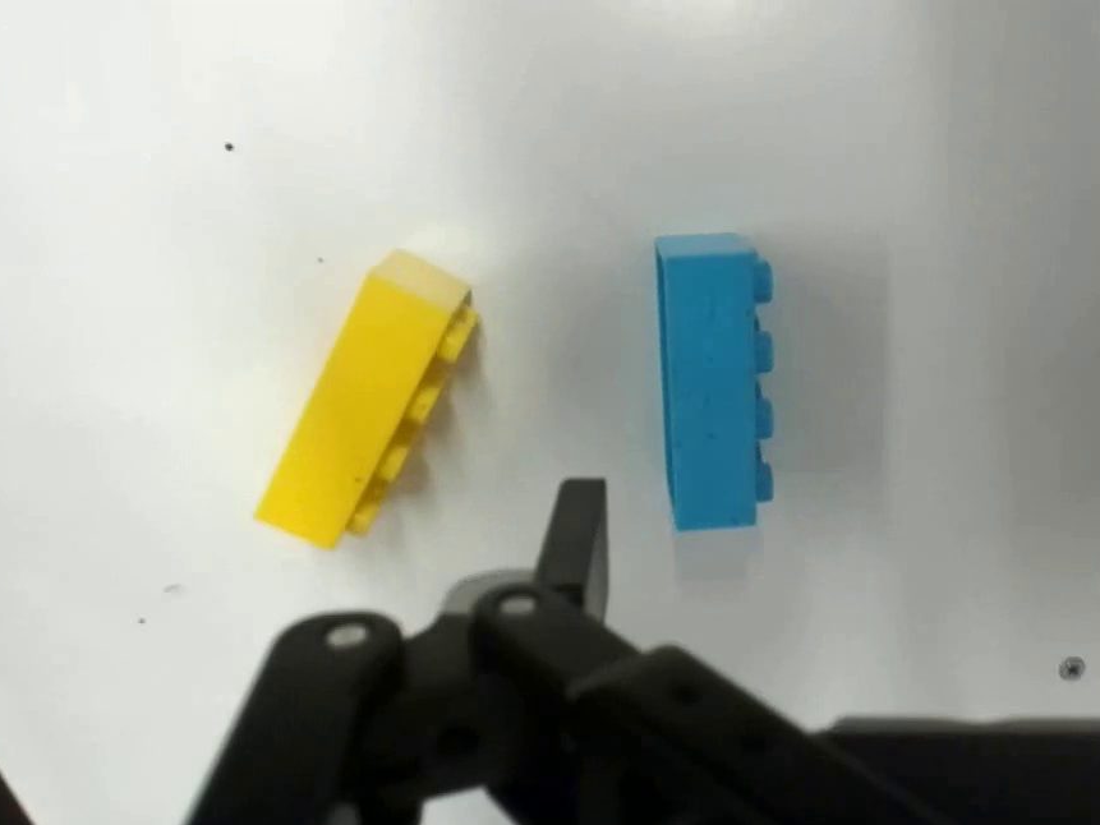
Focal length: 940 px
Let's figure out how wide the yellow block at pixel (362, 397) is. Give it in inches. Tell me briefly. -> Around 1.0 in across.
what's the real distance the yellow block at pixel (362, 397) to the blue block at pixel (709, 383)
Give it in inches. Tell me briefly. -> My estimate is 3.0 in.
How far is the yellow block at pixel (362, 397) from me, looking through this camera, in inches? Tell me briefly. -> Maybe 8.0 in.
length the yellow block at pixel (362, 397) please
Give it in inches. Tell me briefly. -> Approximately 2.7 in.
